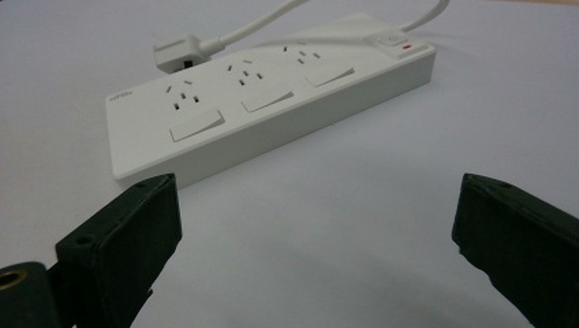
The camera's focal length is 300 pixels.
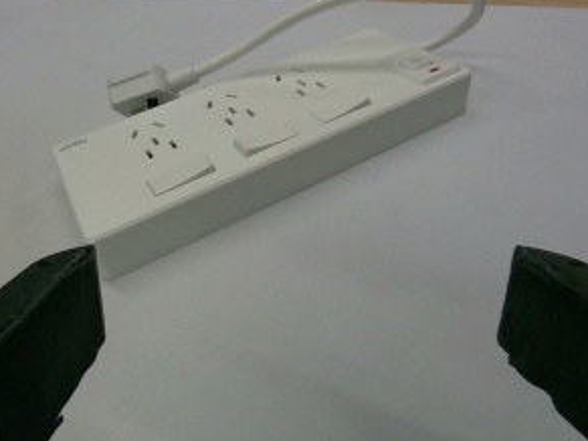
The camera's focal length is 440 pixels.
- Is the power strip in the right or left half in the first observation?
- Left
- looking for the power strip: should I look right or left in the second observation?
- Left
